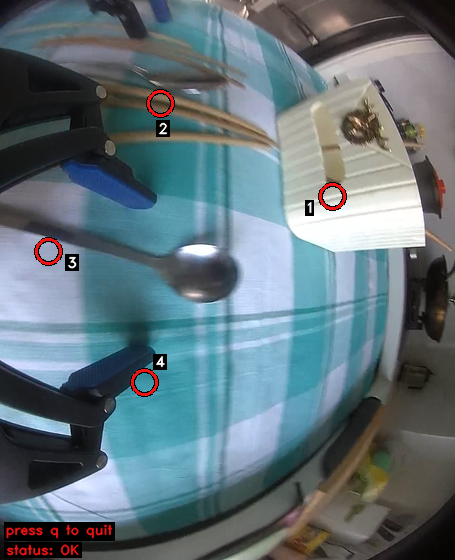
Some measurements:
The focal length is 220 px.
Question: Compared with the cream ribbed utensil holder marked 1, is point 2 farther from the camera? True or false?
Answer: False.

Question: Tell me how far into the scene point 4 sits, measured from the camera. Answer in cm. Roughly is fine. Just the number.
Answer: 12

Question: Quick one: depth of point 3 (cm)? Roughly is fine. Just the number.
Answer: 9

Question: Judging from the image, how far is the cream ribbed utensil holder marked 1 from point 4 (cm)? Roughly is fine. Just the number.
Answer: 19

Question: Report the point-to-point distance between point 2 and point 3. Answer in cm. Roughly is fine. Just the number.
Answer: 13

